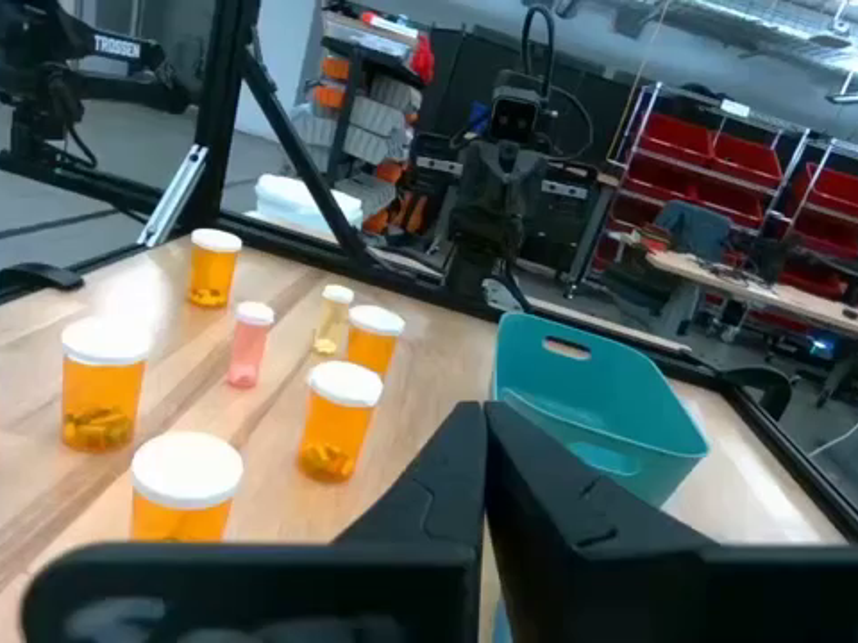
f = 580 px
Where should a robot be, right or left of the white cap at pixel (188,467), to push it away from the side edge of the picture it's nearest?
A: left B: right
A
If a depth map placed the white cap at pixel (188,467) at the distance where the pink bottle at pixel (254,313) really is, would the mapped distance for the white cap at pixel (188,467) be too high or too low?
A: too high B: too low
A
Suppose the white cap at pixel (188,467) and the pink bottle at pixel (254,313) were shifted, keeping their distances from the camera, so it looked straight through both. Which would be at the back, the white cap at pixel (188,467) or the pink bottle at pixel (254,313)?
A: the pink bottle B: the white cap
A
